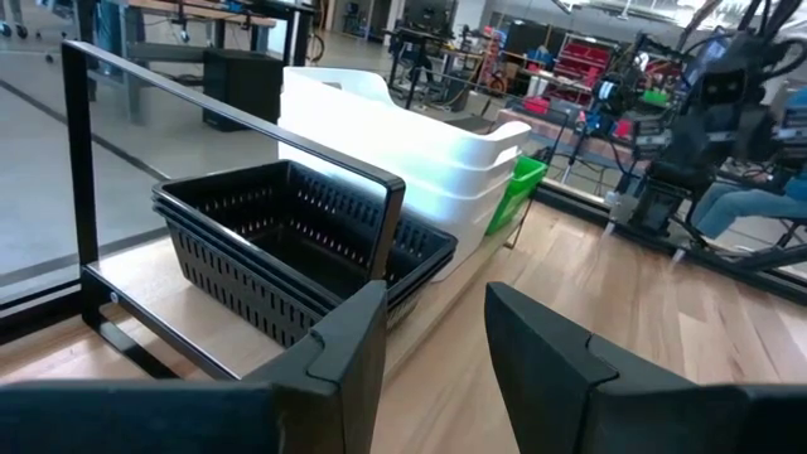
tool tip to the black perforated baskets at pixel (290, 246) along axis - 20 centimeters.
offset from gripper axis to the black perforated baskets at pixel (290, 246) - Left 10 centimeters, down 6 centimeters.
